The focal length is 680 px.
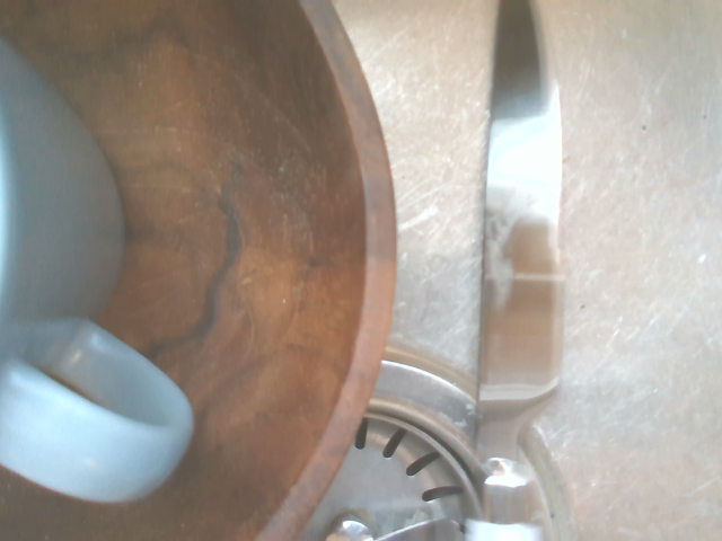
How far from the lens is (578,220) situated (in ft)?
0.563

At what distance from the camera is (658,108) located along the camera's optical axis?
0.171 meters

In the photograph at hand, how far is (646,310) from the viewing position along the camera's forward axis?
17.2 centimetres

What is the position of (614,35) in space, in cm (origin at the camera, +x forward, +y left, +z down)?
(17.1, -6.2, -5.7)

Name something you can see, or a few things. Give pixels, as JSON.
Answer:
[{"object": "wooden bowl", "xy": [283, 225]}, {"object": "drain", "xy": [412, 452]}]

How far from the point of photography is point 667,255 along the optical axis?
171mm

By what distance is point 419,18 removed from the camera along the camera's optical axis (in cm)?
17.5

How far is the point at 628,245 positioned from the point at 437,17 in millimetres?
75

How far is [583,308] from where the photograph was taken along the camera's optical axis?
0.172 m

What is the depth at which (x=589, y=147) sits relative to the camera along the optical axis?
0.562 feet

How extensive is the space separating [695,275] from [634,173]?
0.097 ft

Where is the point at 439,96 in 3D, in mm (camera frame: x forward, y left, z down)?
(176, -20, -43)

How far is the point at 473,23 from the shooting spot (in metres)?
0.175

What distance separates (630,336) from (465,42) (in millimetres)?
85

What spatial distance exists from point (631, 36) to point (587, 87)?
1.6 cm
